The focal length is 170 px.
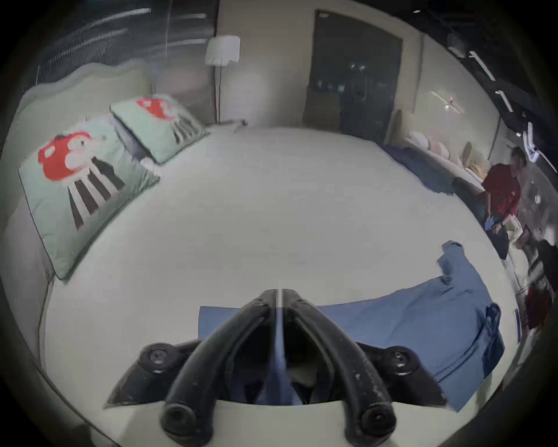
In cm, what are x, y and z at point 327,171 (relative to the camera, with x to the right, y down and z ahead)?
(15.5, -16.7, 49.4)

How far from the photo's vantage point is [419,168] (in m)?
0.616

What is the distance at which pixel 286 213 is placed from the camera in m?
0.333

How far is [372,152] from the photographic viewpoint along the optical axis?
0.734 metres

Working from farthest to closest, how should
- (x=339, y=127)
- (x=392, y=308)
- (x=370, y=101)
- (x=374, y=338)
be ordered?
1. (x=370, y=101)
2. (x=339, y=127)
3. (x=392, y=308)
4. (x=374, y=338)

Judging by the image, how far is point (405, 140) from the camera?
186.7cm

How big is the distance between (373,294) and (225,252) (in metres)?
0.241

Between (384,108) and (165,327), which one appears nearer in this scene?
(165,327)

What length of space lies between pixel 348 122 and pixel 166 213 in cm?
277.5

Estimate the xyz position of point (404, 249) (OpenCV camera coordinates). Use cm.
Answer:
(25.6, 5.3, 27.5)

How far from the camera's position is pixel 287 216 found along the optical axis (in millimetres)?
326

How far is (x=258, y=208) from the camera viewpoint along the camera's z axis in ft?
1.116

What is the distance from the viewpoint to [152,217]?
0.991 feet

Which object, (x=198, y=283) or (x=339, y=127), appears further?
(x=339, y=127)

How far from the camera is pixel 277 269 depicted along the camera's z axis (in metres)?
0.240

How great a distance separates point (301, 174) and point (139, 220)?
1.451 feet

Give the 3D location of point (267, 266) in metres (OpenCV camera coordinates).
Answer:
(-0.017, 0.064, 0.242)

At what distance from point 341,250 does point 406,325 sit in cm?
16.9

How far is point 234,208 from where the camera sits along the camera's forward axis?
0.336 metres

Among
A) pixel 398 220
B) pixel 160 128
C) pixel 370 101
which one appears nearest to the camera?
pixel 398 220

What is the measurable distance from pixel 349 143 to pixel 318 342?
0.980 metres

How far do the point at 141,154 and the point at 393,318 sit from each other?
96.0 centimetres

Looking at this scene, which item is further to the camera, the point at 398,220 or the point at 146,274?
the point at 398,220
